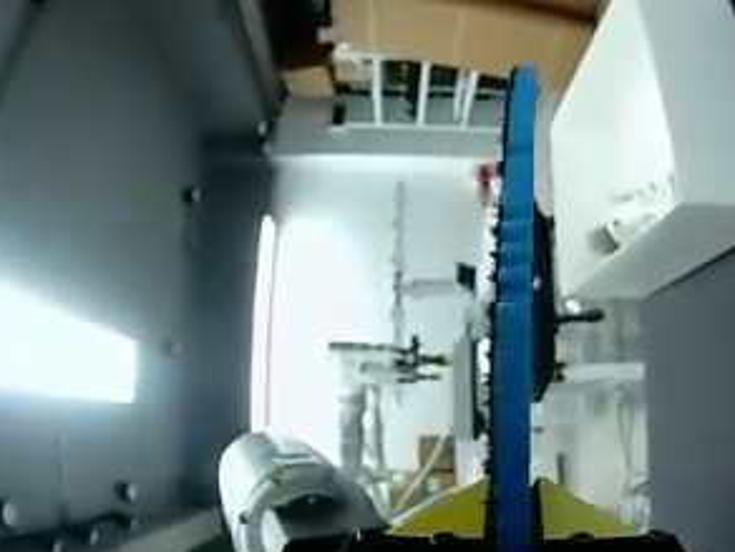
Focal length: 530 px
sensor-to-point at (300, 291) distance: 16 feet
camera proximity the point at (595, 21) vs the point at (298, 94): the point at (595, 21)
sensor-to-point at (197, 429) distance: 15 feet
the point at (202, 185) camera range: 17 feet
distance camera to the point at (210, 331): 16 feet
